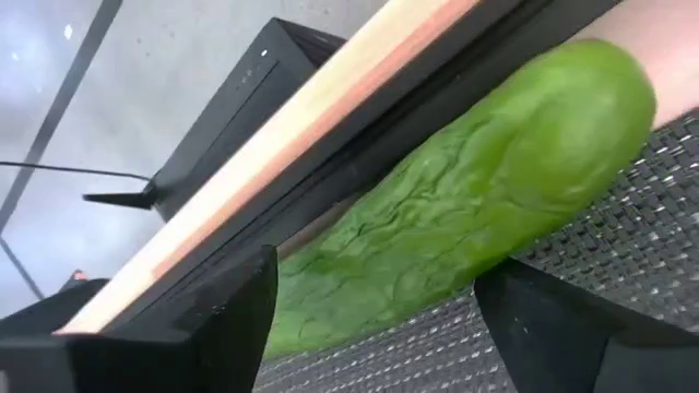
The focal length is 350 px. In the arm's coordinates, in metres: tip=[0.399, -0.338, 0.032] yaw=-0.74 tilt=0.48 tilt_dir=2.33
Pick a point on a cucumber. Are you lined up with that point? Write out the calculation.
Cucumber: pixel (480, 202)
Going straight down, the gripper lands at: (381, 258)
Gap right in the image ≈ 0.027 m
Gap up in the image ≈ 0.023 m
Image right, in the arm's axes = (cos(yaw), sin(yaw)) = (cos(-0.74), sin(-0.74)) = (0.738, -0.674)
Image up, in the arm's axes = (-sin(yaw), cos(yaw)) = (0.674, 0.738)
Move = gap right · image right + gap up · image up = 0.027 · (0.738, -0.674) + 0.023 · (0.674, 0.738) = (0.035, -0.001) m
New position = tip + move = (0.399, -0.338) + (0.035, -0.001) = (0.434, -0.339) m
Length of the move = √(0.035² + (-0.001)²) = 0.035 m
Lined up (within 0.02 m)? 0.035 ≥ 0.02, so no
